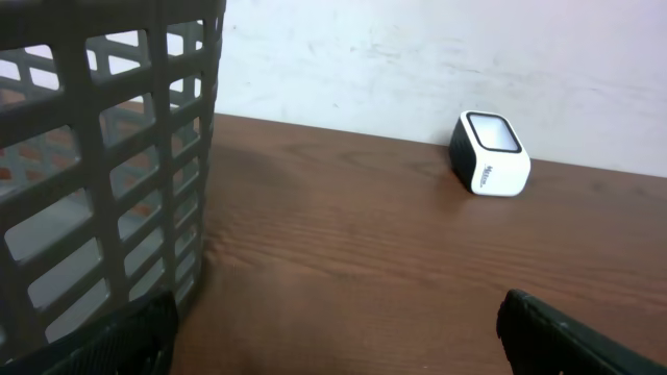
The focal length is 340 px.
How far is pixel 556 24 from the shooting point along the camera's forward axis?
1.696 ft

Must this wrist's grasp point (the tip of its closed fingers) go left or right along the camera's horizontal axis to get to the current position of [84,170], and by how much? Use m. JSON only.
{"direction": "left", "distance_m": 0.079}

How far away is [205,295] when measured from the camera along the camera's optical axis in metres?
0.279

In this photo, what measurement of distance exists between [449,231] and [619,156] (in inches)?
19.34

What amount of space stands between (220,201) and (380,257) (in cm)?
18.9

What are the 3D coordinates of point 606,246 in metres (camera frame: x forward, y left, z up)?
(0.437, -0.352, -0.076)

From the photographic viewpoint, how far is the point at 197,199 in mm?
198

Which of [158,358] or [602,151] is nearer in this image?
[158,358]

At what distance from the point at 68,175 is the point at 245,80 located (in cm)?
48.5

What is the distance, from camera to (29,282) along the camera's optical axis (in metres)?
0.101

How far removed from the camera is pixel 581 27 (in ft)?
1.710

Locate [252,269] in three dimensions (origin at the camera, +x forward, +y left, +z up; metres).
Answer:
(0.308, 0.076, -0.074)

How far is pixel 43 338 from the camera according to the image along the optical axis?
113 millimetres

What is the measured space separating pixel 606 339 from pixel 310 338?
0.227 meters

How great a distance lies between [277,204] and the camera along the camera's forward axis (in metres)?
0.394

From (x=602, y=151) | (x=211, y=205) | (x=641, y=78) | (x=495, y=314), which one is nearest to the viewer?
(x=495, y=314)

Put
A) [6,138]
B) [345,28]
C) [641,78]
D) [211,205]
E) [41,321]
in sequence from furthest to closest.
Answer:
1. [641,78]
2. [345,28]
3. [211,205]
4. [41,321]
5. [6,138]

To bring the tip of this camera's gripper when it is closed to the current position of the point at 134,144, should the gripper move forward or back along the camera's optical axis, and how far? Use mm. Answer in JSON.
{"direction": "forward", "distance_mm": 32}

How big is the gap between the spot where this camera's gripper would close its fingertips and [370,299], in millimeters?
220

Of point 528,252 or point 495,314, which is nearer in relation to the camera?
point 495,314

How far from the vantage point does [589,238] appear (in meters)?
0.446

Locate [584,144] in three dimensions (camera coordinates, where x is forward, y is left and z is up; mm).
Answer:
(631, -467, 83)

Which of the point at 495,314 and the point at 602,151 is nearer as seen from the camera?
the point at 495,314

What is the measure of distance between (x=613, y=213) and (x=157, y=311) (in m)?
0.636

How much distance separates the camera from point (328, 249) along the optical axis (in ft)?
1.138

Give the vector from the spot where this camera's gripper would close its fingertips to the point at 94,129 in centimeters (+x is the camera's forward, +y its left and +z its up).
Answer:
(1.1, 7.6, 5.2)

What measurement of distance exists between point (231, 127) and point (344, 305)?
36.2 cm
